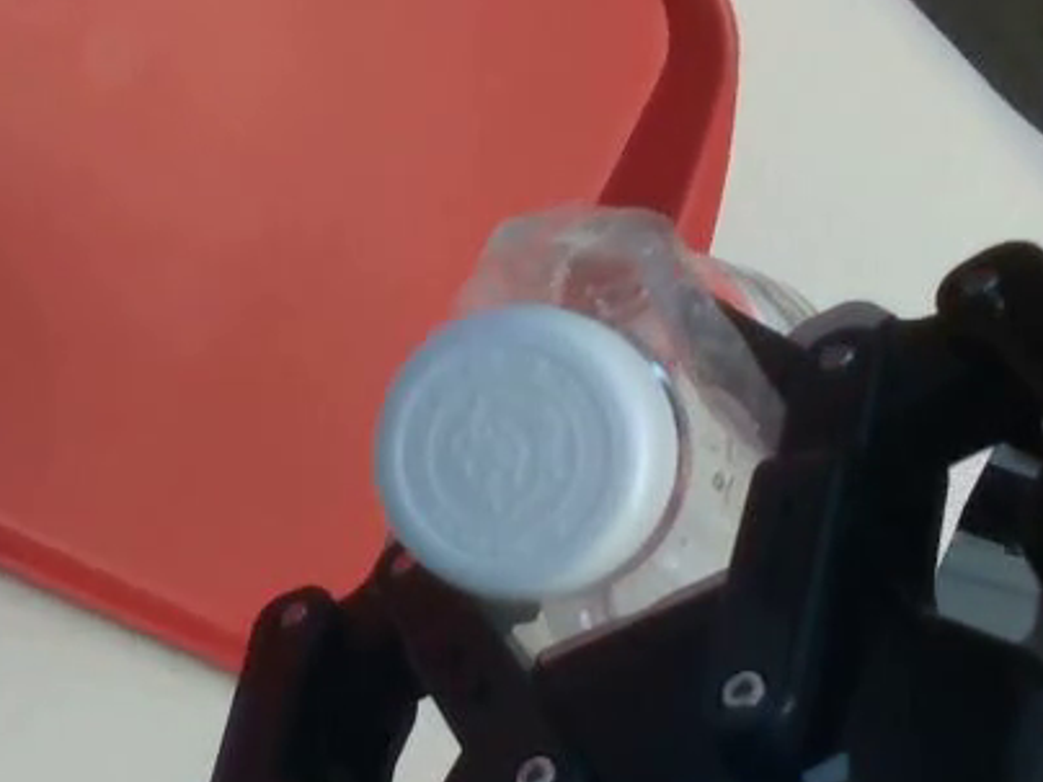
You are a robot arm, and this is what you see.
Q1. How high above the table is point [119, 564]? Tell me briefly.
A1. Its height is 0 in.

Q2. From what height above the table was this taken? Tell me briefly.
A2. The camera is at 16 in.

